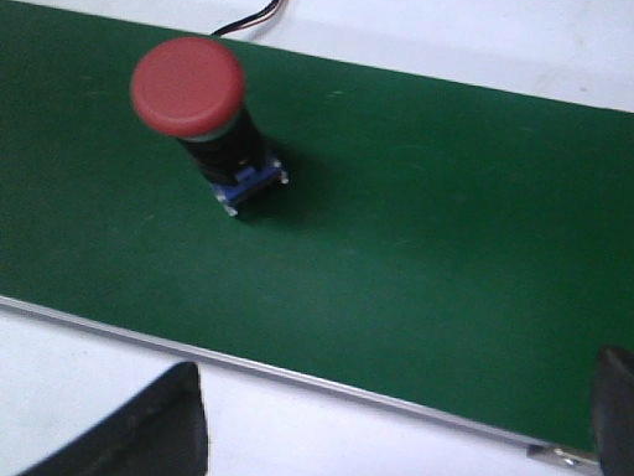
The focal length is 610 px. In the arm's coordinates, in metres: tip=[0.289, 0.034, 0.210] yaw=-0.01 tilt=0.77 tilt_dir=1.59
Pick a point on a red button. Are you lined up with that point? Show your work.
Red button: pixel (204, 113)
Where the gripper would land if lowered straight down: (420, 464)
Gap right in the picture ≈ -0.062 m
Gap up in the picture ≈ 0.094 m
Picture right, in the arm's axes = (cos(yaw), sin(yaw)) = (cos(-0.01), sin(-0.01)) = (1.000, -0.010)
Picture up, in the arm's axes = (-sin(yaw), cos(yaw)) = (0.010, 1.000)
Move = gap right · picture right + gap up · picture up = -0.062 · (1.000, -0.010) + 0.094 · (0.010, 1.000) = (-0.061, 0.095) m
Goal = tip + move = (0.289, 0.034) + (-0.061, 0.095) = (0.228, 0.129) m
Distance to move = √((-0.061)² + 0.095²) = 0.113 m
Lined up (within 0.02 m)? 0.113 ≥ 0.02, so no
